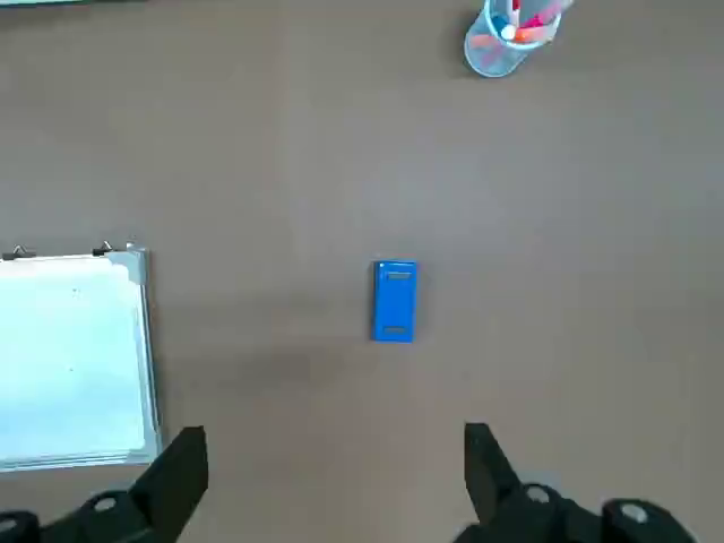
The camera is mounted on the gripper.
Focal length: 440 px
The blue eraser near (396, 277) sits 427 mm from the gripper's fingertips.
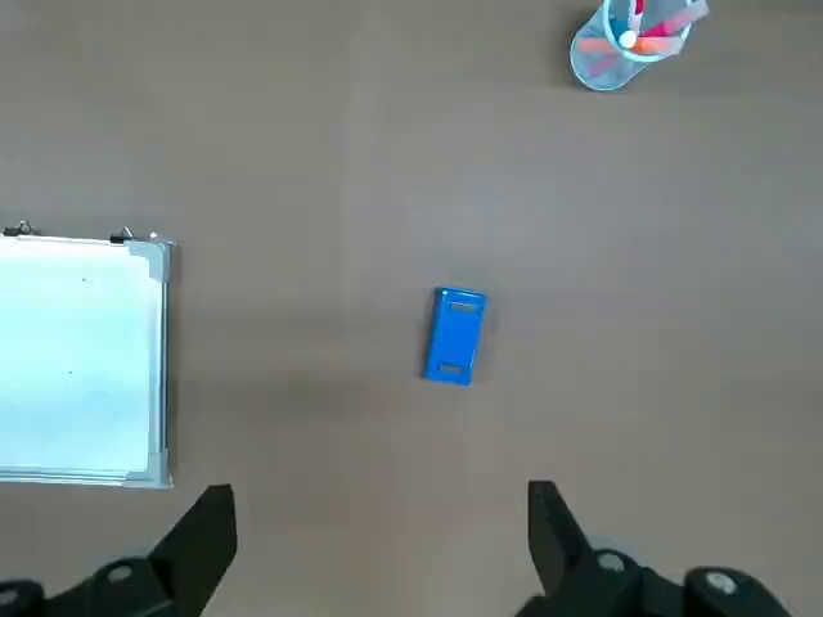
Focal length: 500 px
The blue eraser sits 418 mm from the gripper's fingertips.
